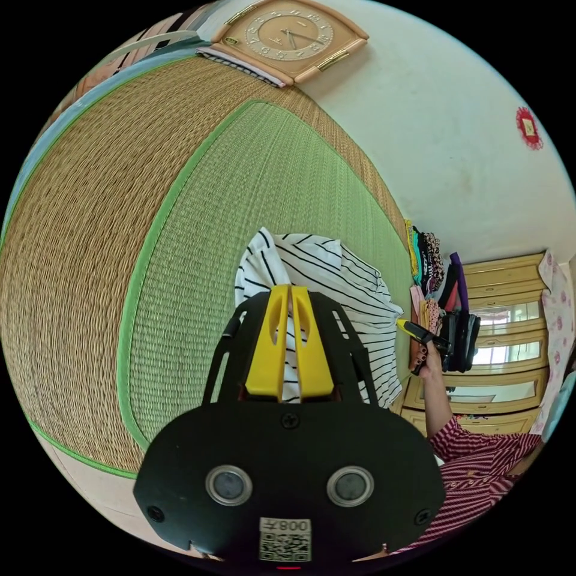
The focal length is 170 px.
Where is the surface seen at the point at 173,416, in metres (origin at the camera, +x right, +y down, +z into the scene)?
(-0.114, 0.119, 0.112)

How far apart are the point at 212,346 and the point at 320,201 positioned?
30.1 centimetres

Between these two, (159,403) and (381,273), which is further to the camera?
(381,273)

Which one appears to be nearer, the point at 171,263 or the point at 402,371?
the point at 171,263

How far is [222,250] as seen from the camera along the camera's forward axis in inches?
6.72

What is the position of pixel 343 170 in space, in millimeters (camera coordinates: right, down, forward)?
(147, -338, 381)

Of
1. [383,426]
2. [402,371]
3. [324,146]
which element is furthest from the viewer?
[402,371]

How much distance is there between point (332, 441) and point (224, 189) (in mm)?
237

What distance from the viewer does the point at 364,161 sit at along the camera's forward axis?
1.688ft

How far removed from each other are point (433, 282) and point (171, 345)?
3.800 ft

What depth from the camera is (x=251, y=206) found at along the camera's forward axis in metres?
0.198

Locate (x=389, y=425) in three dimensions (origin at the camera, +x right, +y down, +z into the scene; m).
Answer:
(0.035, 0.047, 0.042)

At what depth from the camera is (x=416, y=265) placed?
2.652 feet

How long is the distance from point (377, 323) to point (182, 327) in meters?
0.409

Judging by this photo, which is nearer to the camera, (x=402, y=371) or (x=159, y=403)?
(x=159, y=403)

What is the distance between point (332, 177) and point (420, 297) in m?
0.752

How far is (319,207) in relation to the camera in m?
0.292

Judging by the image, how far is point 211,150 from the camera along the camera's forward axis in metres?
0.158

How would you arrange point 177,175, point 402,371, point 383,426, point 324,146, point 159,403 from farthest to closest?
point 402,371
point 324,146
point 177,175
point 159,403
point 383,426

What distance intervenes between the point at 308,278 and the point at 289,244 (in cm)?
5.7

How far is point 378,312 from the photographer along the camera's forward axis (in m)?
0.397

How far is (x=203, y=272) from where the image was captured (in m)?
0.156

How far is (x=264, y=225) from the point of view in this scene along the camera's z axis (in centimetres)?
20.9
